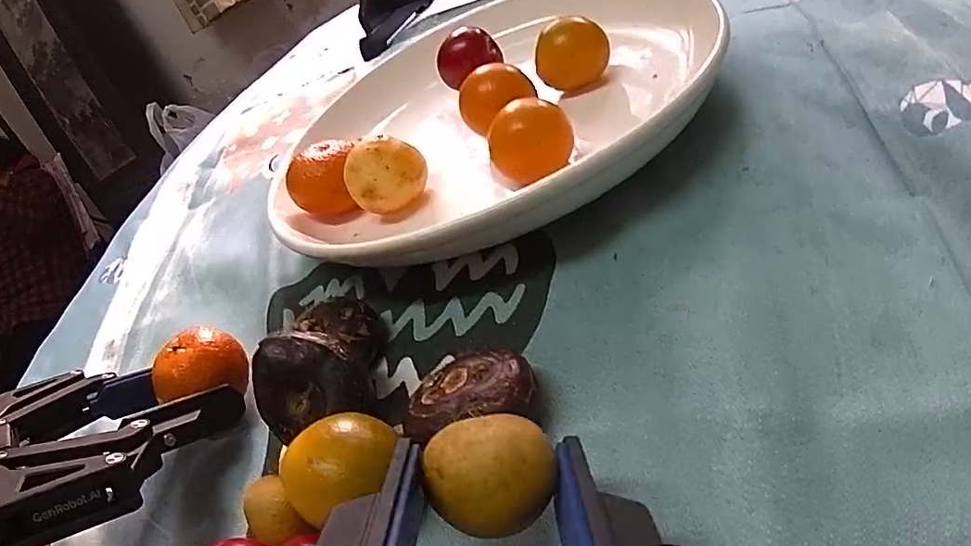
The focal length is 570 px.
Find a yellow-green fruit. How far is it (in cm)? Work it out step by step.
Location: (490, 469)
Edge pixels: (426, 487), (555, 466)
Size in pixels = √((555 − 426)² + (487 − 466)²) = 131 px
Physical size ≈ 2.7 cm
Distance from the camera = focal length × physical size ÷ size in pixels = 570 × 2.7 ÷ 131 = 11.7 cm
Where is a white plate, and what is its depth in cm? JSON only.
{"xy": [665, 26], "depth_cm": 27.4}
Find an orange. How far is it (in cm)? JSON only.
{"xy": [495, 84], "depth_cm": 25.3}
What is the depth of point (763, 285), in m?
0.16
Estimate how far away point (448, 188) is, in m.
0.27
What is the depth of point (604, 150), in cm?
18.1
